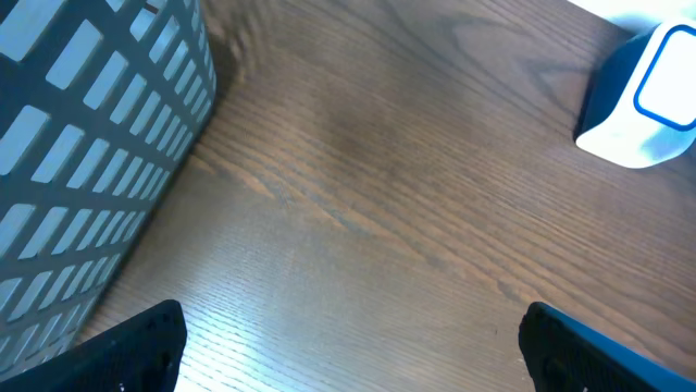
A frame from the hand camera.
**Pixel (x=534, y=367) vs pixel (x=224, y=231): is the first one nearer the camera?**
yes

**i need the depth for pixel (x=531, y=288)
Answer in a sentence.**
Seen from the camera, pixel (x=531, y=288) lies at a depth of 14.5 inches.

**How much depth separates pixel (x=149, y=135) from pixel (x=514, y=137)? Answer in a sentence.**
The depth gap between pixel (x=149, y=135) and the farther pixel (x=514, y=137) is 6.9 inches.

